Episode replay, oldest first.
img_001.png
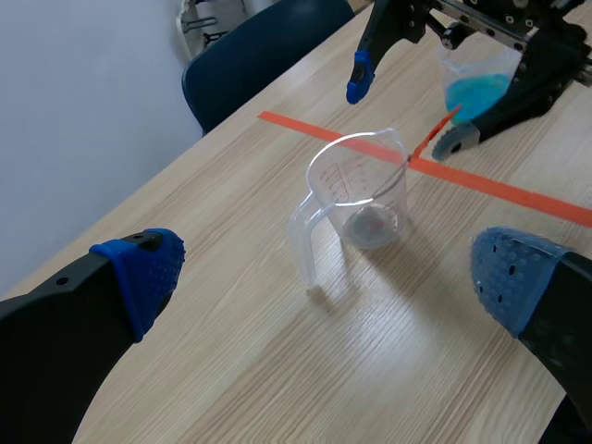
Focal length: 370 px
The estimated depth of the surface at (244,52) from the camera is 74.4 cm.
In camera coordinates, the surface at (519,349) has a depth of 26.9 cm.
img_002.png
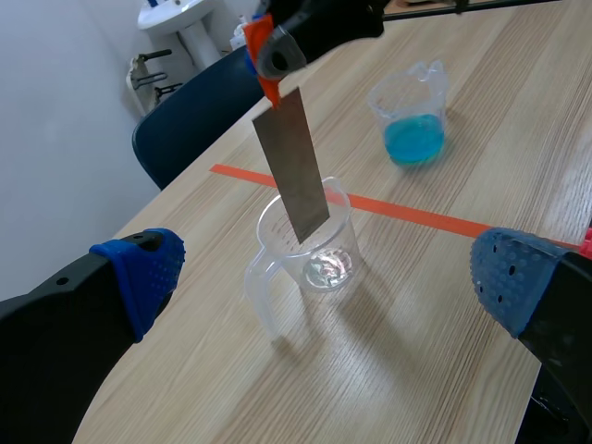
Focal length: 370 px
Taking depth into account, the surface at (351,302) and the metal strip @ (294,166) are 15.4 cm apart.
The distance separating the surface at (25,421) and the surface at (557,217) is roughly 41.2 cm.
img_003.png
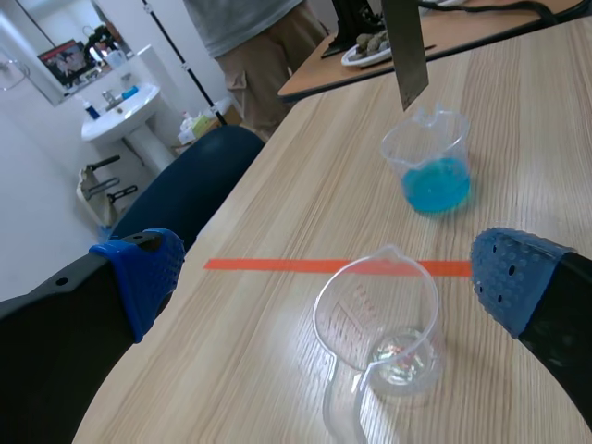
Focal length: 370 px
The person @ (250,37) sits 118.3 cm from the camera.
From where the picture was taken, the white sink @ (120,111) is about 234.2 cm away.
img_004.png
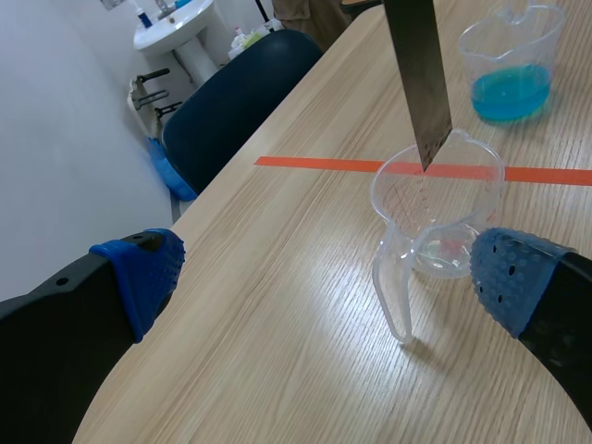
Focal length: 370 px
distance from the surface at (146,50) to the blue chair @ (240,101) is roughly 183.1 cm
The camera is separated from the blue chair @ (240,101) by 72.2 cm.
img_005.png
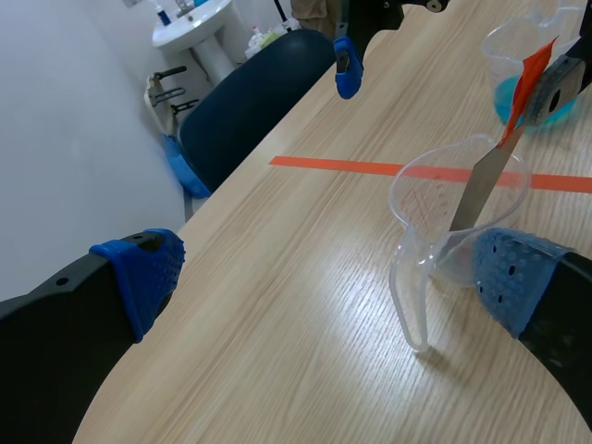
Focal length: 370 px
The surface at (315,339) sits 32.0 cm from the camera.
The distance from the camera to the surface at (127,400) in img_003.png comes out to 42.5 cm.
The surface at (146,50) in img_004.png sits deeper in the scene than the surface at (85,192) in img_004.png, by 96.3 cm.
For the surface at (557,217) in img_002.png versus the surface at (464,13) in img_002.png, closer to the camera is the surface at (557,217) in img_002.png.
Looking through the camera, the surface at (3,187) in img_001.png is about 73.6 cm away.
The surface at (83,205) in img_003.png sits 215.3 cm from the camera.
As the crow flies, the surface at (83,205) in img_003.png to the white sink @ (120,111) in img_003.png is 66.6 cm.
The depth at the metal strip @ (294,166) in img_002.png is 28.8 cm.
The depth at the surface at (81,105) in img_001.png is 106.7 cm.
